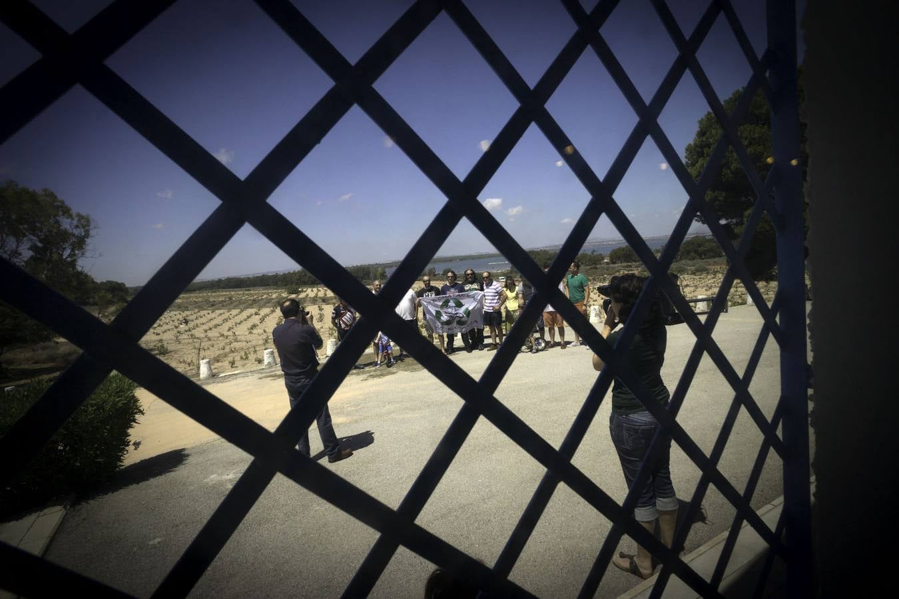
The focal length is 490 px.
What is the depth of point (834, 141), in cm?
219.0
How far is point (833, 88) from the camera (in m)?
2.183
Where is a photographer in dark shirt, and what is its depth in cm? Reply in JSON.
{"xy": [639, 419], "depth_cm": 283.4}
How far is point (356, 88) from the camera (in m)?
1.890
